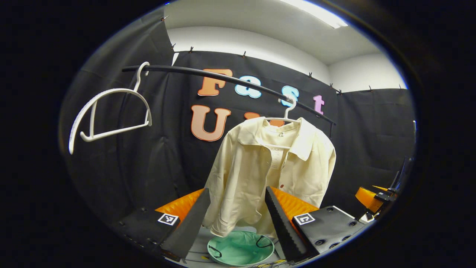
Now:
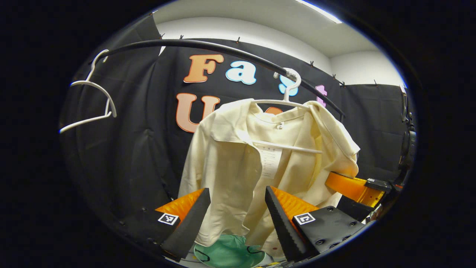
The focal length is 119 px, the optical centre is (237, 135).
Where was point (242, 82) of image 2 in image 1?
[249, 96]
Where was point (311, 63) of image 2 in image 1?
[309, 74]
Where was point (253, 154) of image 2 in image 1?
[266, 152]
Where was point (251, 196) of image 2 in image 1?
[264, 183]
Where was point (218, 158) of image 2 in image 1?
[242, 156]
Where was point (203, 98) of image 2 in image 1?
[216, 110]
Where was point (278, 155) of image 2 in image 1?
[281, 153]
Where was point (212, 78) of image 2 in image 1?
[223, 92]
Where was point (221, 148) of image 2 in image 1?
[244, 150]
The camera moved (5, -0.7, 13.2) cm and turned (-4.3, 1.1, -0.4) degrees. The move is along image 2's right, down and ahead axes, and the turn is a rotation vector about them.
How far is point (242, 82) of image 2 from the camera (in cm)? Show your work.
Same point in image 1: (249, 96)
Lens distortion: too large to triangulate
Estimated depth ≈ 77.0 cm
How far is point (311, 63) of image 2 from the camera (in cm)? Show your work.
Same point in image 1: (309, 74)
Lens distortion: too large to triangulate
Estimated depth ≈ 75.7 cm
